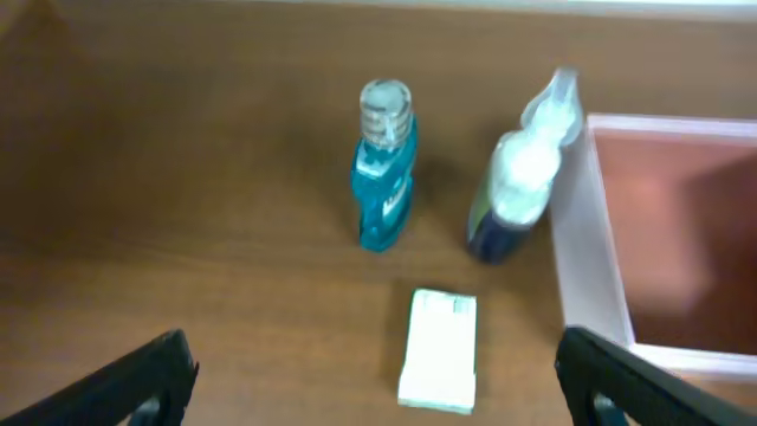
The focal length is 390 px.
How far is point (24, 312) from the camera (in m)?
0.35
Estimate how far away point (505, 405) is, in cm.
31.3
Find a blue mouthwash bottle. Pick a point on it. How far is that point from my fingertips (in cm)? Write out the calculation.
Where the fingertips would meet: at (376, 349), depth ≈ 9.5 cm
Blue mouthwash bottle: at (387, 146), depth ≈ 25.0 cm
Ahead = object depth − fingertip depth = 25.0 − 9.5 = 15.5 cm
Right of the fingertips ≈ 0.5 cm
Down from the fingertips ≈ -7.8 cm
Distance = √(ahead² + right² + down²) = √(15.5² + 0.5² + (-7.8)²) = 17.4 cm
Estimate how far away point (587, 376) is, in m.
0.08
